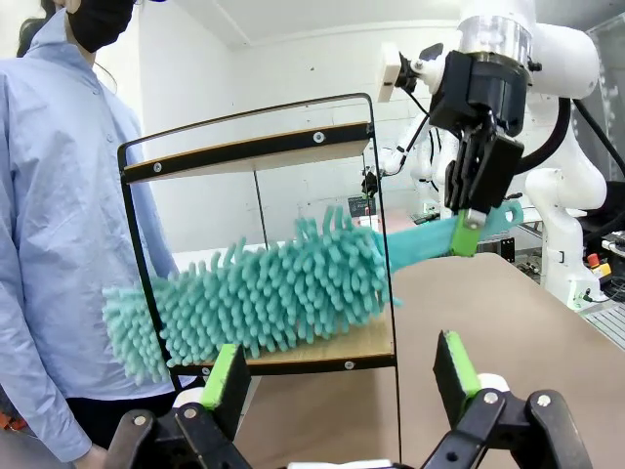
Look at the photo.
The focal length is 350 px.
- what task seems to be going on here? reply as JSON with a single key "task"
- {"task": "dusting a small shelf rack"}
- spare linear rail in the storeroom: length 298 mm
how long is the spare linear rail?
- 298 mm
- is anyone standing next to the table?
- Yes, on the left
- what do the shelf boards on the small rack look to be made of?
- Wood, with black edging
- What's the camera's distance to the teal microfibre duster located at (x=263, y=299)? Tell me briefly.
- 11.2 inches, roughly.
